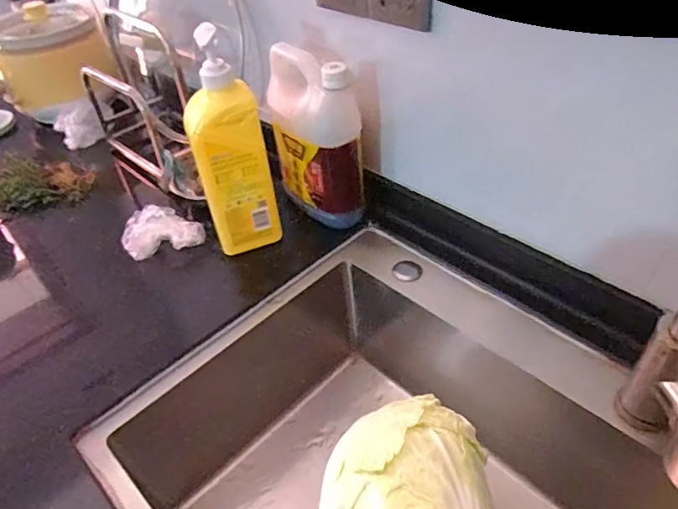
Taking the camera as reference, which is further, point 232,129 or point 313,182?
point 313,182

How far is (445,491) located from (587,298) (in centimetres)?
37.9

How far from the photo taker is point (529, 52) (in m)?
0.691

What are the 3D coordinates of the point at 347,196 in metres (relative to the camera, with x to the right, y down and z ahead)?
(0.012, -0.077, 0.707)

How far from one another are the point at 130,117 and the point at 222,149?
0.498 metres

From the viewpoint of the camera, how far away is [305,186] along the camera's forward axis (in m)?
0.726

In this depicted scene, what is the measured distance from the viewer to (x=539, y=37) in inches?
26.90

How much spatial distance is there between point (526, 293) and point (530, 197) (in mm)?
152

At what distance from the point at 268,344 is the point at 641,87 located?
57.1 centimetres

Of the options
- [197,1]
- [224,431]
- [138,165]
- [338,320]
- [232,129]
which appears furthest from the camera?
[138,165]

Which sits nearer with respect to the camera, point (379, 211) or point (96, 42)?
point (379, 211)

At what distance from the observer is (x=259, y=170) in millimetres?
649

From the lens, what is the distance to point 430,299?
0.664 m

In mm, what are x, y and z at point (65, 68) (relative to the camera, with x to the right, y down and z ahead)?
(-559, -380, 1075)

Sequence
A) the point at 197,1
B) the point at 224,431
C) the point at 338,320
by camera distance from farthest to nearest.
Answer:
the point at 197,1
the point at 338,320
the point at 224,431

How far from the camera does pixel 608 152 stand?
69.7cm

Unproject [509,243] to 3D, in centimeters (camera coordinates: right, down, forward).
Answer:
(22.4, -1.5, 68.8)

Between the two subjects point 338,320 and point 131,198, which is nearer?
point 338,320

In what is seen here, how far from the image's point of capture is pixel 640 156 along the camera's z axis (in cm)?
67.7

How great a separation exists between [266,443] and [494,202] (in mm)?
465

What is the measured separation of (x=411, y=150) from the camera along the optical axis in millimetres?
741

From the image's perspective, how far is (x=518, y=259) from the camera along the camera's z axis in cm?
68.1

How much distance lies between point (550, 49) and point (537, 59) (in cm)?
1.9
